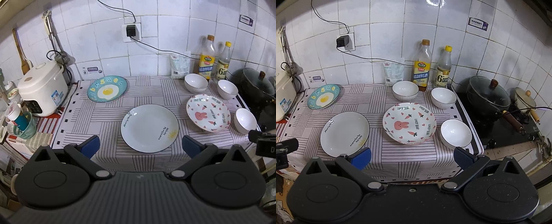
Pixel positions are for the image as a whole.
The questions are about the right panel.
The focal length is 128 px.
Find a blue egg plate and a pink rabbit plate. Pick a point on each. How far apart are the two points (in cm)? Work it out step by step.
Blue egg plate: at (324, 98), depth ≈ 56.8 cm
Pink rabbit plate: at (409, 122), depth ≈ 49.3 cm
Offset in the image plane ≈ 47.2 cm
Depth offset = 56.8 - 49.3 = 7.5 cm
Straight-line distance = √(offset in the image plane² + depth offset²) = √(47.2² + 7.5²) = 47.8 cm
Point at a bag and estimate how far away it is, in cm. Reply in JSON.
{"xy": [394, 71], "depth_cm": 57.3}
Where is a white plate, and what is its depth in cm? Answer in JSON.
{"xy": [344, 134], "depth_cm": 43.0}
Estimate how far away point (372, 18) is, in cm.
40.8
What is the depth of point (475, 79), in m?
0.571
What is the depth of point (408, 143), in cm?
41.3
